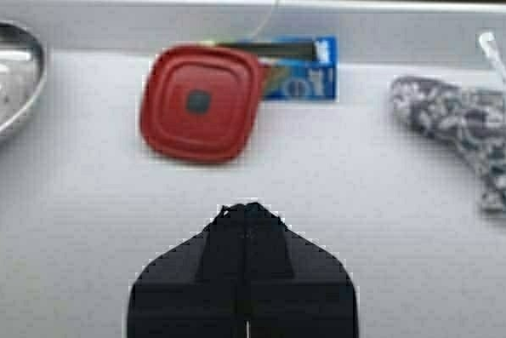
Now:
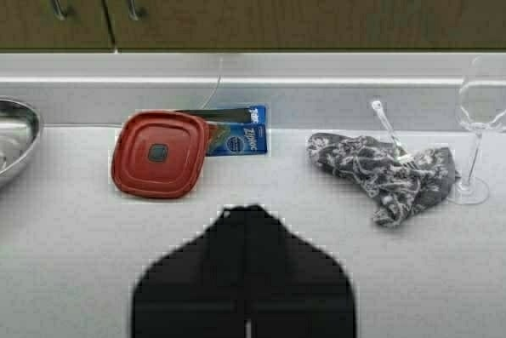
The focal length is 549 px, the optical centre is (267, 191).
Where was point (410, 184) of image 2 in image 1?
out of view
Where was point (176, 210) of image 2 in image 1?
[223, 182]
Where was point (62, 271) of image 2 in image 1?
[84, 266]
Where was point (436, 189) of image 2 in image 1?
out of view
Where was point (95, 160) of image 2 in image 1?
[118, 103]
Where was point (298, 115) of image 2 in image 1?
[377, 47]
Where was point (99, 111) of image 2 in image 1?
[121, 34]
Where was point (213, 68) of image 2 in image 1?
out of view
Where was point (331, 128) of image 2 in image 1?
[418, 64]
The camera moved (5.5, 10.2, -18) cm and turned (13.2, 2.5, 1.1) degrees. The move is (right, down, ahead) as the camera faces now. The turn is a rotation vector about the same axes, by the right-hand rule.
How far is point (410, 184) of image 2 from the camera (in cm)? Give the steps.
Match in image 1: out of view, so can't triangulate
Estimated depth ≈ 71.5 cm
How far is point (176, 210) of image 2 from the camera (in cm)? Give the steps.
Match in image 1: (223, 182)
Lens distortion: small
With the camera's turn undone = (223, 182) rotated by (-13.2, -2.5, -1.1) degrees = (198, 312)
Shift in y = 312 - 210 = 102 px
Pixels from centre = 312 - 191 = 121 px
Depth = (focal length · move down - pixels from centre · move ahead) / shift = (549 · 10.2 - 121 · (-18)) / 102 = (5599.8 - (-2178)) / 102 = 7777.8 / 102 = 76.3 cm
